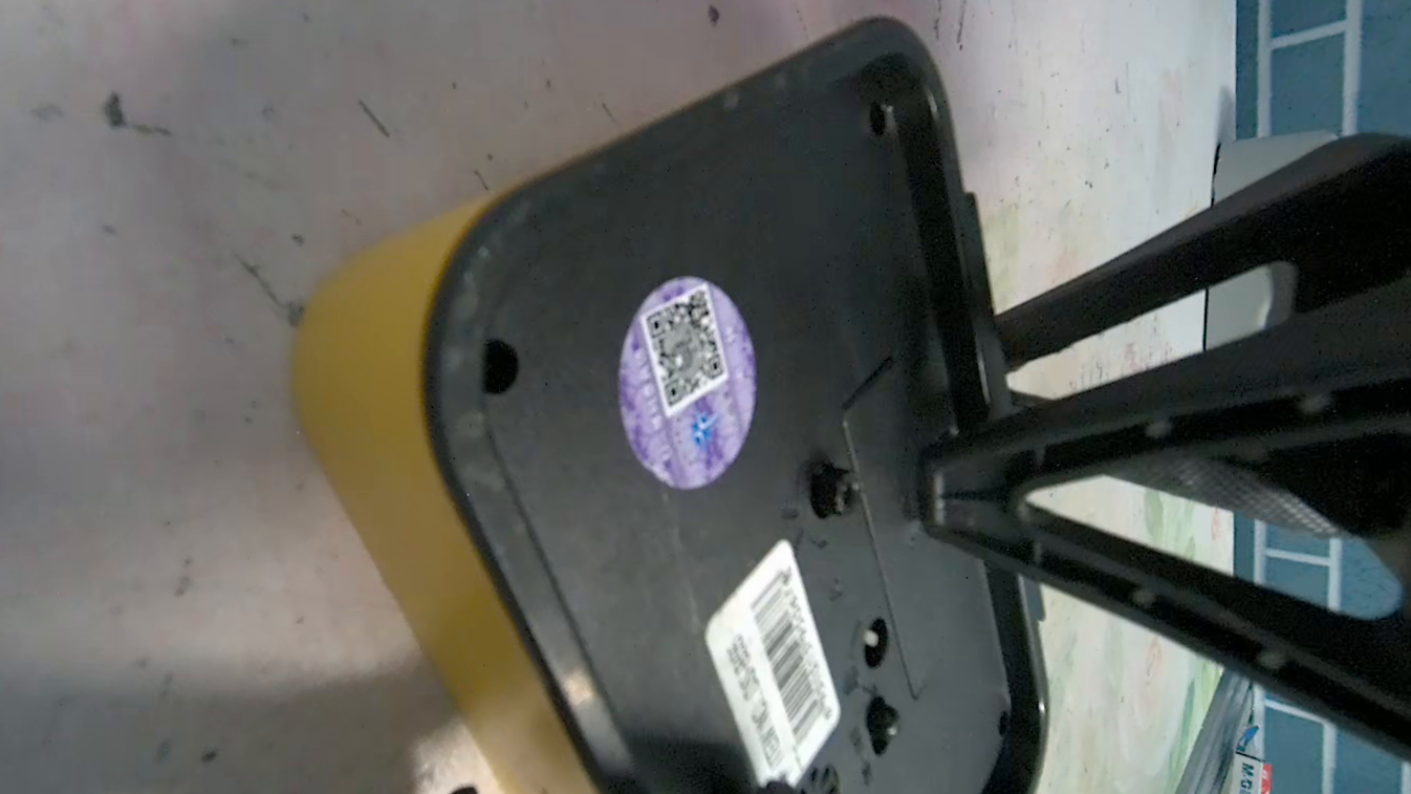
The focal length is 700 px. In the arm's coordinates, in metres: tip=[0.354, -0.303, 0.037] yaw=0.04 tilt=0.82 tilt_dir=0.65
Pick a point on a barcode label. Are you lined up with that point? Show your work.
Barcode label: pixel (784, 680)
Going straight down, the gripper lands at: (622, 787)
Error right in the picture ≈ 0.018 m
Error up in the picture ≈ 0.012 m
Picture right, in the arm's axes = (cos(yaw), sin(yaw)) = (cos(0.04), sin(0.04)) = (0.999, 0.040)
Picture up, in the arm's axes = (-sin(yaw), cos(yaw)) = (-0.040, 0.999)
Move = error right × picture right + error up × picture up = 0.018 × (0.999, 0.040) + 0.012 × (-0.040, 0.999) = (0.018, 0.013) m
New position = tip + move = (0.354, -0.303) + (0.018, 0.013) = (0.372, -0.290) m
Distance to move = √(0.018² + 0.013²) = 0.022 m
Lined up (within 0.02 m)? 0.022 ≥ 0.02, so no
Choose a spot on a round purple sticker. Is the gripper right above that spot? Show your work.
Round purple sticker: pixel (686, 381)
Going straight down, the gripper lands at: (622, 787)
Error right in the picture ≈ 0.000 m
Error up in the picture ≈ 0.051 m
Picture right, in the arm's axes = (cos(yaw), sin(yaw)) = (cos(0.04), sin(0.04)) = (0.999, 0.040)
Picture up, in the arm's axes = (-sin(yaw), cos(yaw)) = (-0.040, 0.999)
Move = error right × picture right + error up × picture up = 0.000 × (0.999, 0.040) + 0.051 × (-0.040, 0.999) = (-0.002, 0.051) m
New position = tip + move = (0.354, -0.303) + (-0.002, 0.051) = (0.352, -0.252) m
Distance to move = √((-0.002)² + 0.051²) = 0.051 m
Lined up (within 0.02 m)? 0.051 ≥ 0.02, so no
